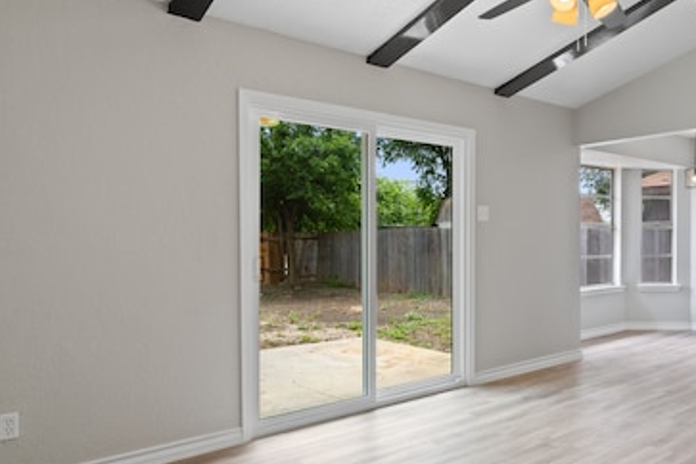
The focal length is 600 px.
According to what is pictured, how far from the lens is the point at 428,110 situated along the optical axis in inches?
185

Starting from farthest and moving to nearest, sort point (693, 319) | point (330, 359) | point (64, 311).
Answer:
point (693, 319)
point (330, 359)
point (64, 311)

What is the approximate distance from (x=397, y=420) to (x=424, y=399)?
0.55 m

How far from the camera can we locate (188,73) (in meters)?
3.64

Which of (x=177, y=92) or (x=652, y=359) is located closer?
(x=177, y=92)

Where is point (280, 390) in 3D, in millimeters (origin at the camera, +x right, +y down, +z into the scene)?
(-424, 1057, 4120)

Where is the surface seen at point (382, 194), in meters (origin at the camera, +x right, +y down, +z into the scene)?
(0.28, -0.29, 4.59)

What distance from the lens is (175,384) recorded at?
11.9 ft

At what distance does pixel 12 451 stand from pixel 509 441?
8.61 ft

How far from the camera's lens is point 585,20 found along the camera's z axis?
414 cm

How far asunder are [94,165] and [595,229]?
5825 mm

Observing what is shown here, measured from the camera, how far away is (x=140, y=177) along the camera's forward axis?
11.6 feet

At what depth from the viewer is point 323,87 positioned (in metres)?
4.15

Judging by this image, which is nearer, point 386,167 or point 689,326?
point 386,167

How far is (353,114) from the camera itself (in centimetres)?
428

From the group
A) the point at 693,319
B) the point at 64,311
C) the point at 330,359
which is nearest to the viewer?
the point at 64,311

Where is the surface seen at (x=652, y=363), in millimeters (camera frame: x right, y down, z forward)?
(2970, 1285, 5430)

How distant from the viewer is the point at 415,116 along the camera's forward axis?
4615 mm

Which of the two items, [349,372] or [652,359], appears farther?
[652,359]

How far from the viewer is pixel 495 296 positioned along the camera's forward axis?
5141 mm

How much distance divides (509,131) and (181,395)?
3.41m

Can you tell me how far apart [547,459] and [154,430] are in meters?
2.21

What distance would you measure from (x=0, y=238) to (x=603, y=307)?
625 centimetres
